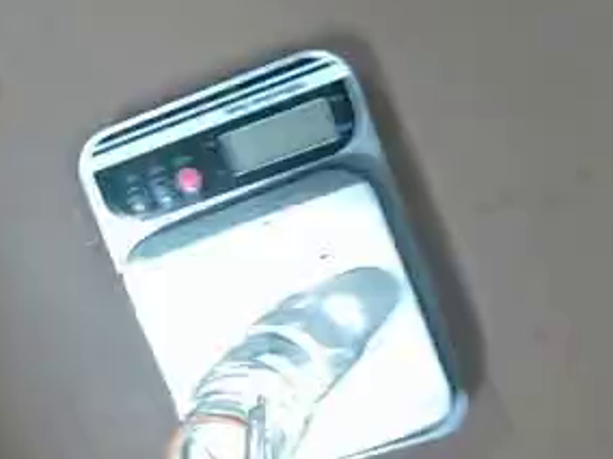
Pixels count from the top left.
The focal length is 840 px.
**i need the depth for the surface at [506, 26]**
around 40.3 centimeters

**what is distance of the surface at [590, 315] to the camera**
around 42.2 centimeters

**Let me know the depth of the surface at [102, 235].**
around 45.5 centimeters

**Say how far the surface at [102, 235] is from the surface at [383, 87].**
around 17.0 centimeters

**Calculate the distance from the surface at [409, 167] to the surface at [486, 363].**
around 11.1 centimeters

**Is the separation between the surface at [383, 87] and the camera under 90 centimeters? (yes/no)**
yes

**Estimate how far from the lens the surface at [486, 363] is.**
around 43.5 centimeters

